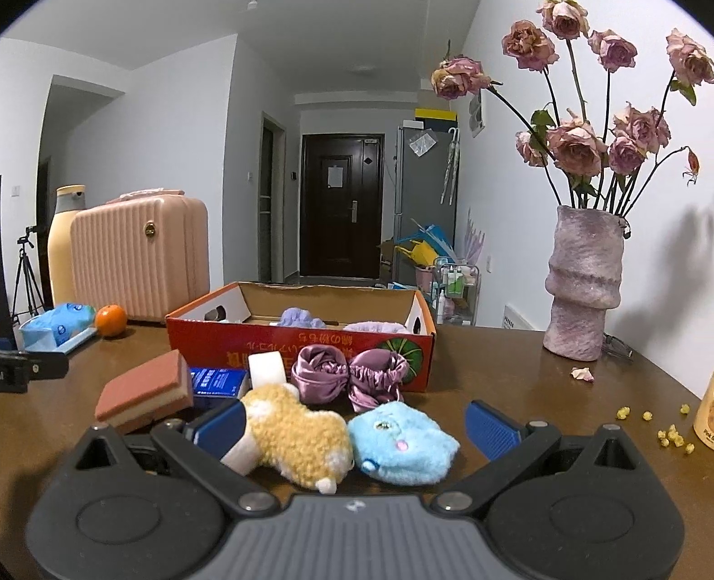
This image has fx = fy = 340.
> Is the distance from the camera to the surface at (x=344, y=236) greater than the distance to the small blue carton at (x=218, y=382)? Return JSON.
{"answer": true}
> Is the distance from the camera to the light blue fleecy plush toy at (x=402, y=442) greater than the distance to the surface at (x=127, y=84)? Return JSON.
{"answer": false}
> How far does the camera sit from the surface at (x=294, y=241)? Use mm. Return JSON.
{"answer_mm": 4791}
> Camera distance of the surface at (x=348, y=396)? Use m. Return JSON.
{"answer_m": 0.347}
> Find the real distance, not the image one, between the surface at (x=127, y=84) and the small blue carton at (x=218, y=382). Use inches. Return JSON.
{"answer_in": 154.7}
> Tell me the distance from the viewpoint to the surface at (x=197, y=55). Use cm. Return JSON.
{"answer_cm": 236.6}
